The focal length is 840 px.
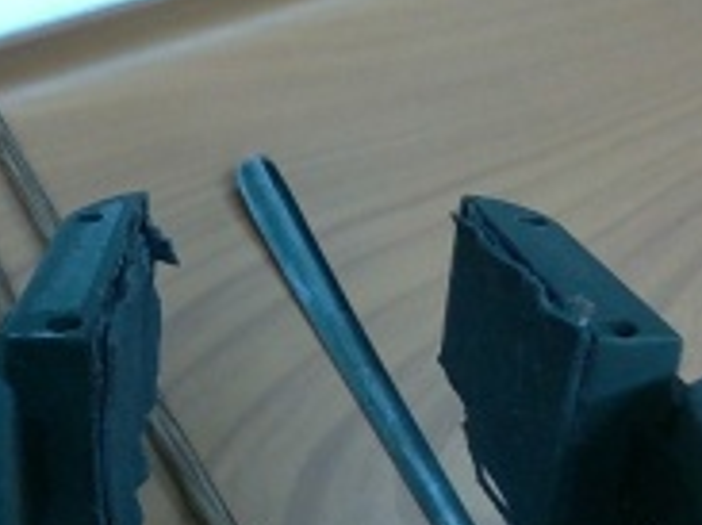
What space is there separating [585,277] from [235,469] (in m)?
0.085

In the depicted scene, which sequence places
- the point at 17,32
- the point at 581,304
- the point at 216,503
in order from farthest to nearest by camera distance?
1. the point at 17,32
2. the point at 216,503
3. the point at 581,304

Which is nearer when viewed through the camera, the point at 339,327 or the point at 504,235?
the point at 504,235

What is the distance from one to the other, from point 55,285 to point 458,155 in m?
0.130

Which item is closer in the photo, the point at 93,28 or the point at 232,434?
the point at 232,434

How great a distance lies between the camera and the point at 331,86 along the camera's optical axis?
0.195 meters

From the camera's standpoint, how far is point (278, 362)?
0.532ft

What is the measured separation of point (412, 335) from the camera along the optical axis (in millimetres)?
173

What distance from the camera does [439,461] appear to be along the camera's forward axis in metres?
0.163

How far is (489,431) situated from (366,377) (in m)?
0.071

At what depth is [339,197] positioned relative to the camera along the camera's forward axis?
0.182 m

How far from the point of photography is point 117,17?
17.6 centimetres

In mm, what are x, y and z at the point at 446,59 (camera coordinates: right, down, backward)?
(23, -50, -208)

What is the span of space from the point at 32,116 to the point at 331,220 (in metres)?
0.067

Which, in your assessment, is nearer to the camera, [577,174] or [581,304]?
[581,304]

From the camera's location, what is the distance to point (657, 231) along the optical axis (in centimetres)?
20.3

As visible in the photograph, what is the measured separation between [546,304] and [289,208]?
9.9 cm

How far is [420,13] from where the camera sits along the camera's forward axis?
212mm

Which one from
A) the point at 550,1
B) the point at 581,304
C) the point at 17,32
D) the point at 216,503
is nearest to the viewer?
the point at 581,304

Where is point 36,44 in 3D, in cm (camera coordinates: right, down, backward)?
(-6.7, -4.7, -16.8)

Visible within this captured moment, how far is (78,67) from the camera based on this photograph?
176mm

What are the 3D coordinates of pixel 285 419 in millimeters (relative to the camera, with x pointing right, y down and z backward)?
(-13, 30, -158)
